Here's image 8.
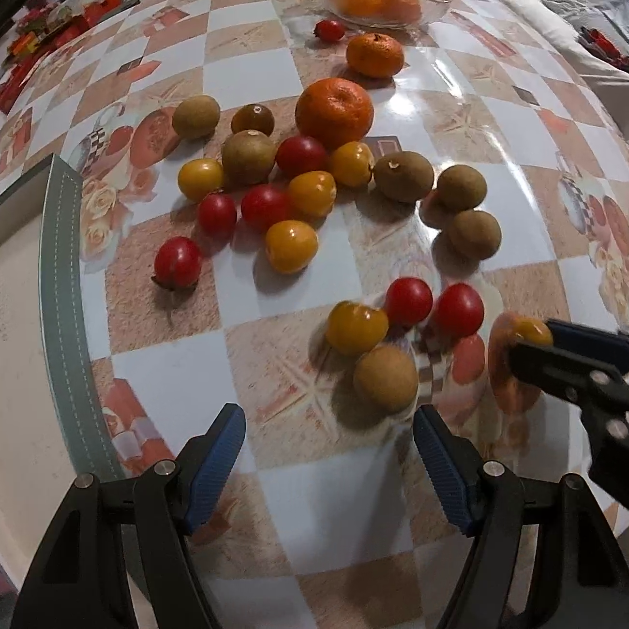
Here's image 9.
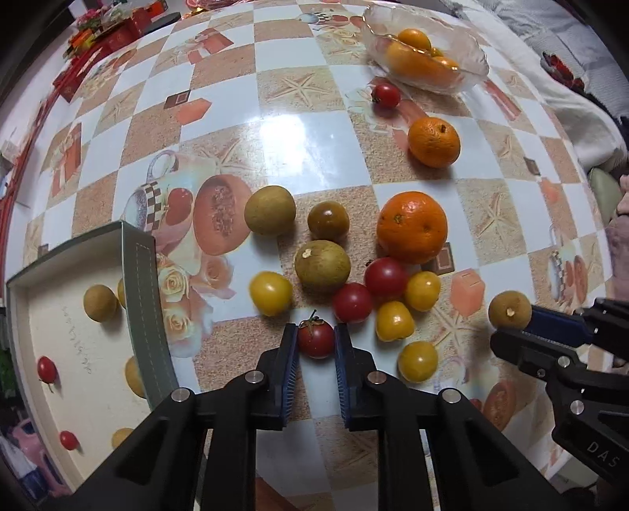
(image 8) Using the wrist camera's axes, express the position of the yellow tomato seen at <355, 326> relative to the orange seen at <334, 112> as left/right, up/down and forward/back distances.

7 mm to the right, 96 mm down, 2 mm forward

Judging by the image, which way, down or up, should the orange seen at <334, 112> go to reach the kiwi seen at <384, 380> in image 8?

down

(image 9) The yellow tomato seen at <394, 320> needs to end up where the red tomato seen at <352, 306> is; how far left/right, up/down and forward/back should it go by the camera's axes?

21 mm to the left, 7 mm up, 1 mm forward

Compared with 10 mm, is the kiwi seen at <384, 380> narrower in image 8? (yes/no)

no

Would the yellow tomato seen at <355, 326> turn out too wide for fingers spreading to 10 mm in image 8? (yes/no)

yes

